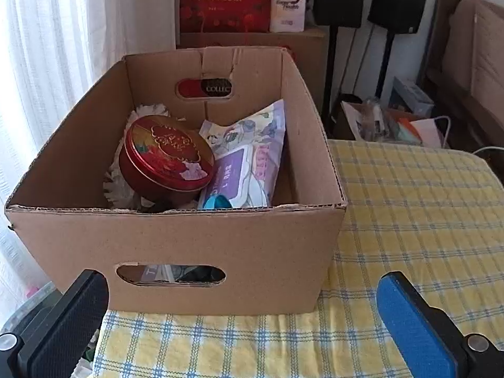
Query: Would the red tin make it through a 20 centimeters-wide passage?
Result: yes
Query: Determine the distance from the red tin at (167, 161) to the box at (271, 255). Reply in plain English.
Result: A string stretched from the red tin at (167, 161) to the box at (271, 255) would measure 17.4 centimeters.
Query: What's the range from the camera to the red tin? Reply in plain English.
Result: The range from the camera to the red tin is 34.2 centimeters.
